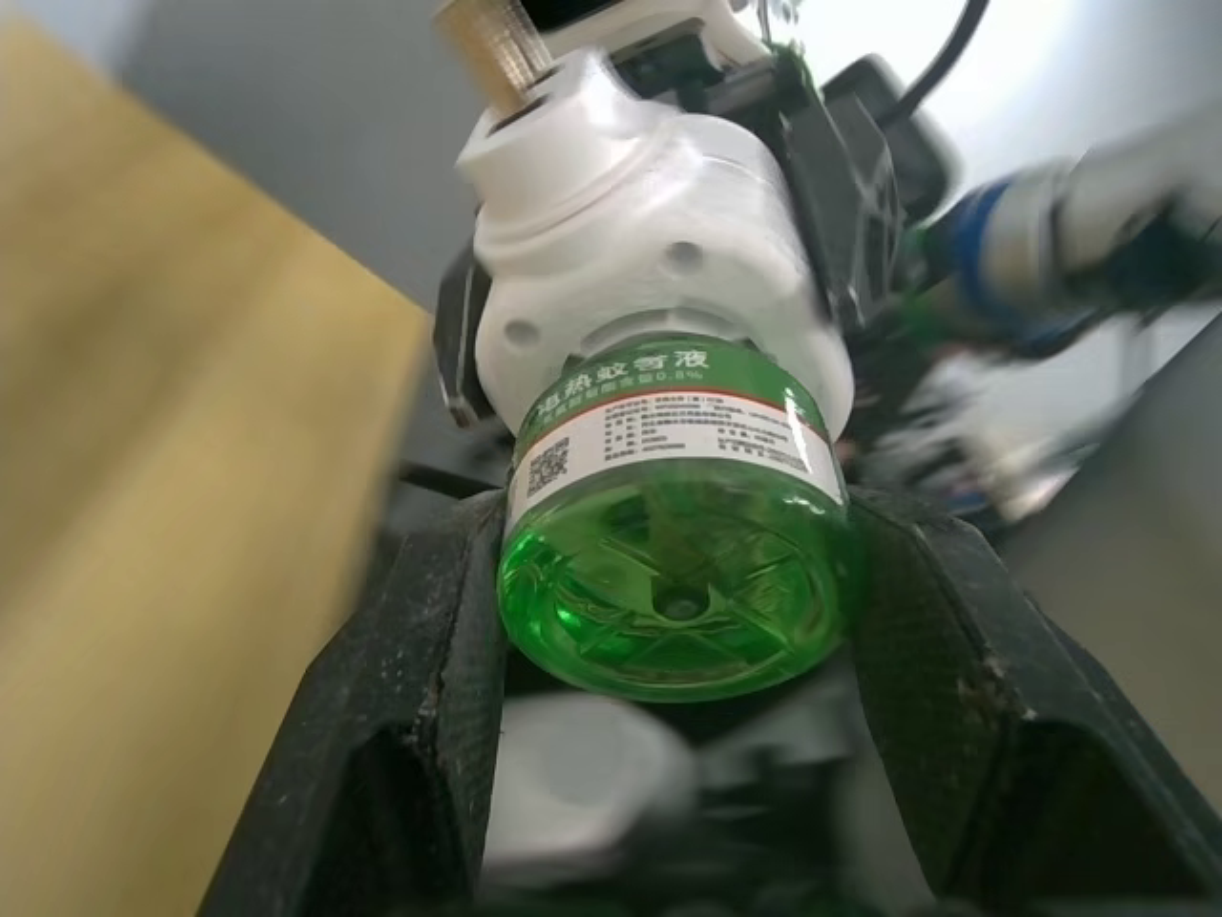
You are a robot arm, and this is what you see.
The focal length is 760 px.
would the green bottle at x=673, y=554 be more than 80 millimeters across
Answer yes or no.
Answer:
No.
distance from camera to the green bottle at x=673, y=554?
Answer:
Roughly 83 millimeters.
